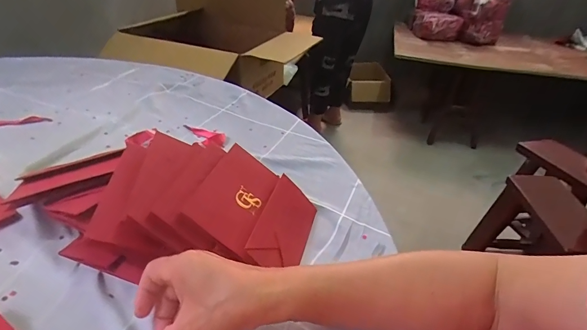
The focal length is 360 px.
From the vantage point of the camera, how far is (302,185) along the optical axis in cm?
53.2

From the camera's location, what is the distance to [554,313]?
29.2 centimetres

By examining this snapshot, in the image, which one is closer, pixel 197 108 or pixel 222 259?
pixel 222 259

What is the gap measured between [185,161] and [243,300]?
20.2 centimetres

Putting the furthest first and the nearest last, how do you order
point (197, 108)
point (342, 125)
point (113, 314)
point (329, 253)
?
point (342, 125) → point (197, 108) → point (329, 253) → point (113, 314)

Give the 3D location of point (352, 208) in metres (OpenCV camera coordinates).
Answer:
(0.081, 0.059, 0.498)

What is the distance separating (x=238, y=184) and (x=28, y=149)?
402mm

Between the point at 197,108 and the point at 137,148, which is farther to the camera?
the point at 197,108

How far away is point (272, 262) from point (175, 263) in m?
0.101

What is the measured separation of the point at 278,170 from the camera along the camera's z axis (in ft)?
1.881

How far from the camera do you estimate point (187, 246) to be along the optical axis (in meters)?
0.355

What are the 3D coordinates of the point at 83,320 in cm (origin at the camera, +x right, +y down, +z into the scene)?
(-19.4, 14.4, 33.6)

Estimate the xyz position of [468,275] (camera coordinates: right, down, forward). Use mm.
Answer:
(156, 98, 323)

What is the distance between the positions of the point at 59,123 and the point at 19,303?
16.48 inches

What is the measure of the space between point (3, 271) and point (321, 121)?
246.7 centimetres

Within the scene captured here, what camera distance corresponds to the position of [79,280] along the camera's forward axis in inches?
14.70

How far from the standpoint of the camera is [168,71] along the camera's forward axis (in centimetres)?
91.4

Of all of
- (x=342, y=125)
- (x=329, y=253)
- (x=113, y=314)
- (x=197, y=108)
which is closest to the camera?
(x=113, y=314)

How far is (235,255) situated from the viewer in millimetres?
360

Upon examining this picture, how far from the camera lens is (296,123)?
0.718 metres

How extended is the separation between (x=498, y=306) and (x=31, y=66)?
3.643 feet

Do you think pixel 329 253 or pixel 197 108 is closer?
pixel 329 253

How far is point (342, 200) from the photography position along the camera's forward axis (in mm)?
507
